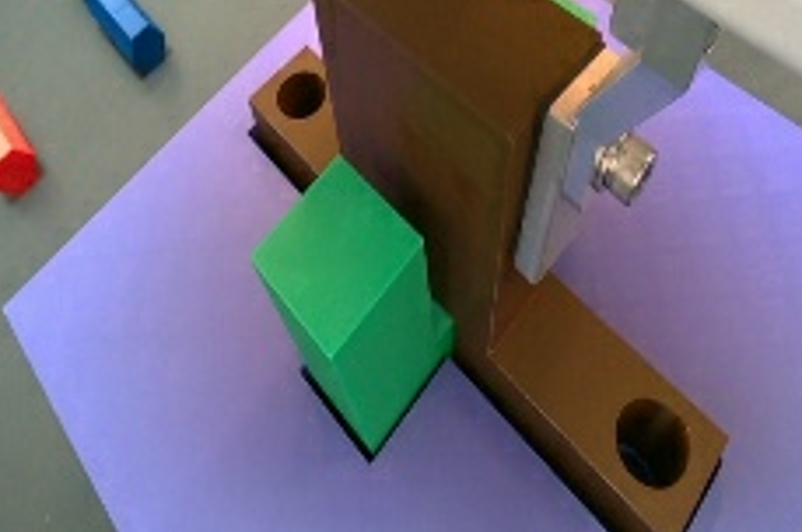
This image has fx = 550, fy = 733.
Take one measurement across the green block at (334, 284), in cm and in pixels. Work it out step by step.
Real size ~ 6.0 cm
Edges: (278, 228), (427, 376)
Size in pixels = sqrt((427 - 278)**2 + (376 - 228)**2) = 210 px
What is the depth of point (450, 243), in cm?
15.5
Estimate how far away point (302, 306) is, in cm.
12.5
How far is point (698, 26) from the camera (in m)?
0.09
